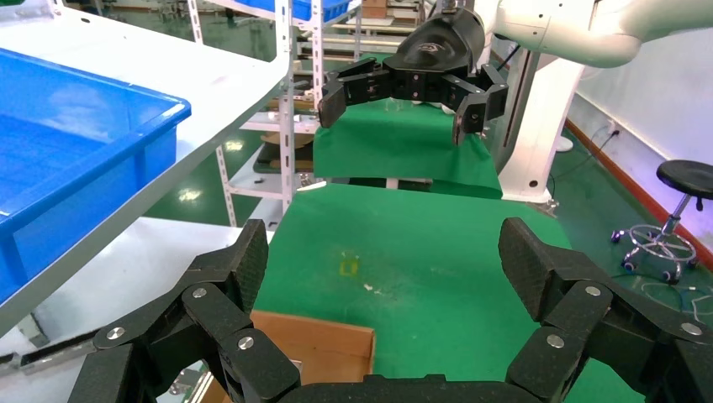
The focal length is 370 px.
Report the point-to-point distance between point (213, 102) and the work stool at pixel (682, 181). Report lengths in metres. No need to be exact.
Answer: I'd say 2.28 m.
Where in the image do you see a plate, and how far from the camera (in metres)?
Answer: There isn't a plate in this view.
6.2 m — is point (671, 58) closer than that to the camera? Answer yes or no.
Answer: Yes
